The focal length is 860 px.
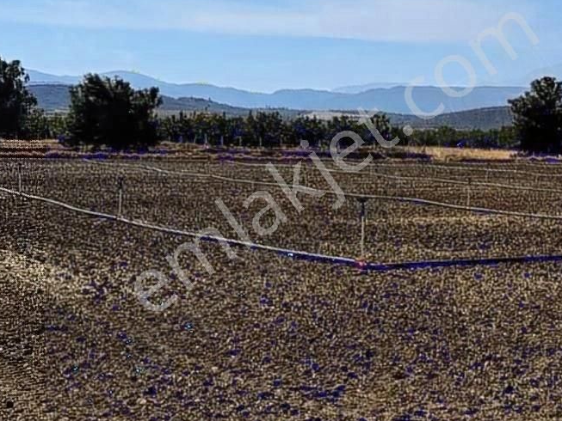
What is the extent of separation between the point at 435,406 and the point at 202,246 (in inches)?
390

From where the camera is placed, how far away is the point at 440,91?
22312 millimetres

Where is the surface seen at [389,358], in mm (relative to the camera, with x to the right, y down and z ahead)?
(1095, 1489, 8627)

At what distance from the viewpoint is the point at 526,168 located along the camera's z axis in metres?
45.2

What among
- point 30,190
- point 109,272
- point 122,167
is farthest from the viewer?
point 122,167

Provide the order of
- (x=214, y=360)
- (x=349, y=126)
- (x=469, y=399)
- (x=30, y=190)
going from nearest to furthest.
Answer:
(x=469, y=399) < (x=214, y=360) < (x=30, y=190) < (x=349, y=126)

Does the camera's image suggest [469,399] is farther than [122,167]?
No

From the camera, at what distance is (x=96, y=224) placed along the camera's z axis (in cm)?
1978

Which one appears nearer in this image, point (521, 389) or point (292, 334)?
point (521, 389)

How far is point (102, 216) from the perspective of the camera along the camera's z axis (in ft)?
69.4

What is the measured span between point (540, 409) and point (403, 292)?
202 inches

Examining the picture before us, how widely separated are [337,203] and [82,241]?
10276mm

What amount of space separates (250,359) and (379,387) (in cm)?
151

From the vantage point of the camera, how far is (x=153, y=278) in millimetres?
13139

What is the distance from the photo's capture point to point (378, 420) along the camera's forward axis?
6.75 metres

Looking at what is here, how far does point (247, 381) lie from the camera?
7839 mm

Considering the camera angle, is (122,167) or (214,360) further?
(122,167)

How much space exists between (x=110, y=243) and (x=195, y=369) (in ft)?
29.3

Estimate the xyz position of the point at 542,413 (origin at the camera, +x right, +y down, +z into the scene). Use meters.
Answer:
(2.11, 1.64, 6.84)

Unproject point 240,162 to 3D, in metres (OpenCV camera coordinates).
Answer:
(-2.24, -2.71, 48.85)

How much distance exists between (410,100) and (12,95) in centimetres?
5199

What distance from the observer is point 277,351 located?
889 cm

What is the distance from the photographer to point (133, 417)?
6.86 meters
